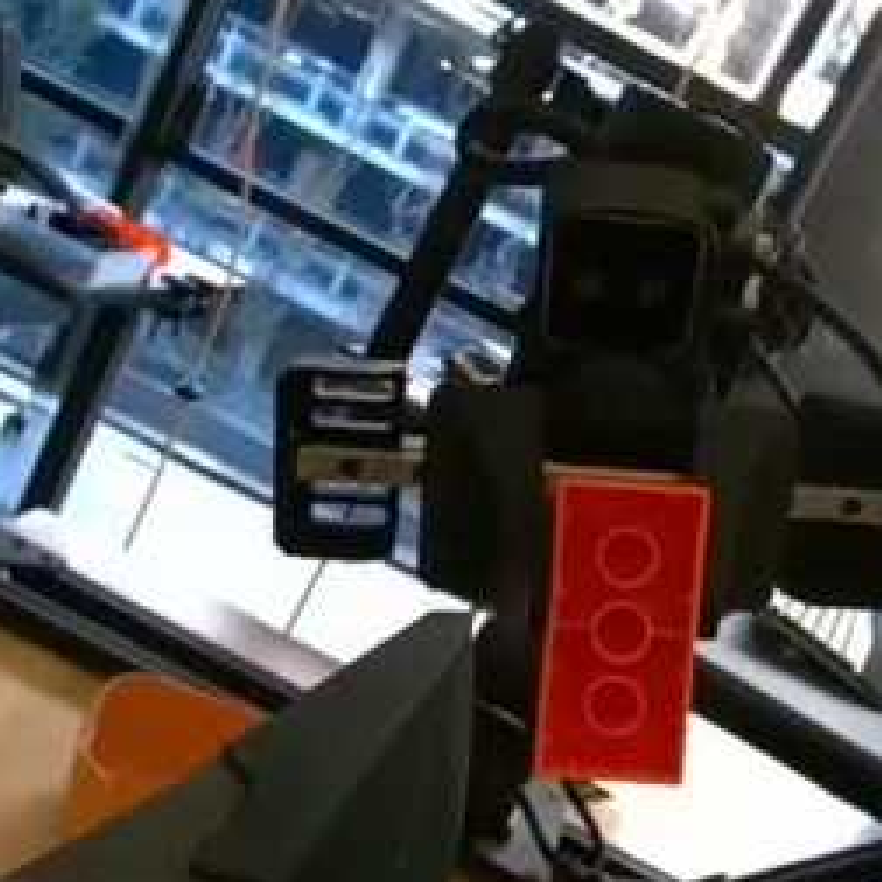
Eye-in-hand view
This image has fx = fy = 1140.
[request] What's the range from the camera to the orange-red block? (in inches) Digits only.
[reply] 10
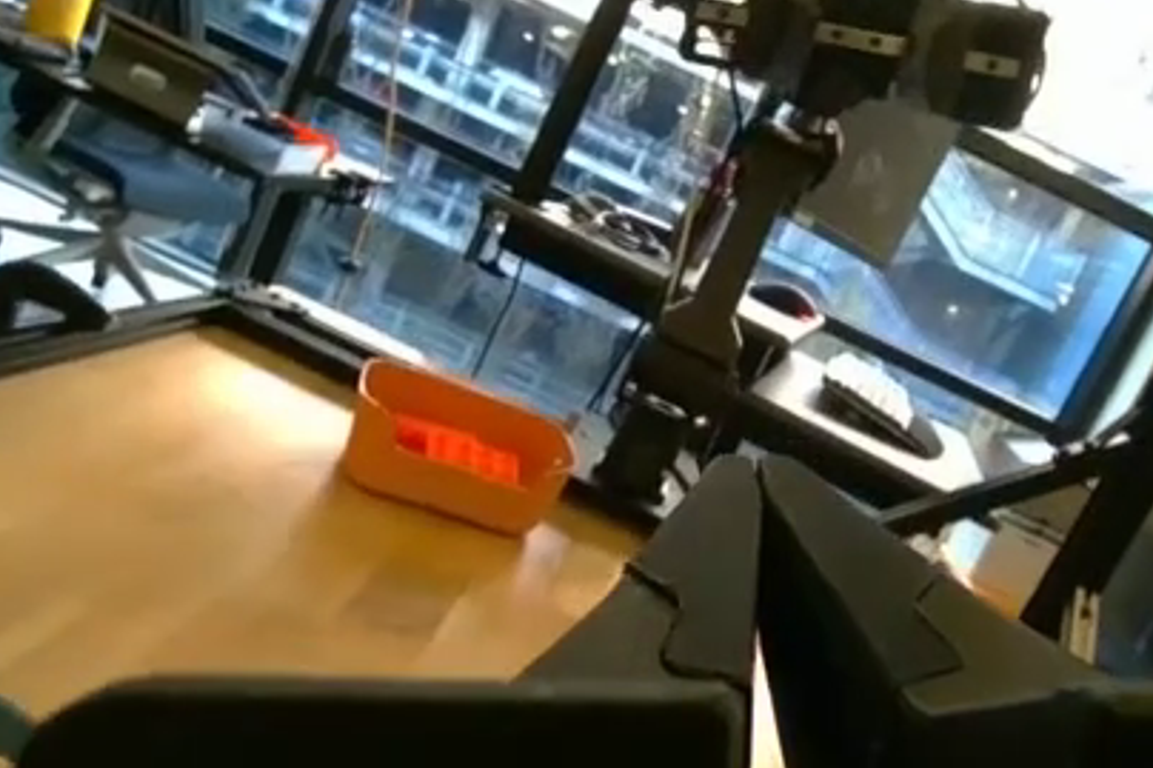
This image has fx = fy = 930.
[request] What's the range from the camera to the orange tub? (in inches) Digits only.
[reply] 24
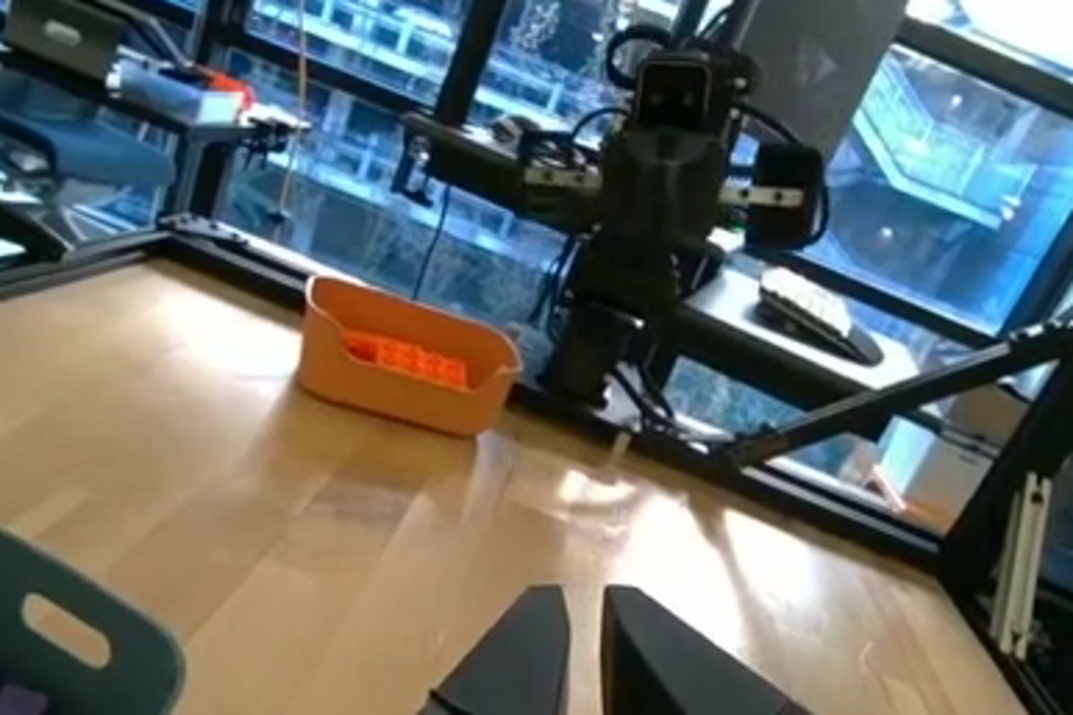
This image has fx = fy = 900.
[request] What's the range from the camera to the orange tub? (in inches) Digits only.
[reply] 24
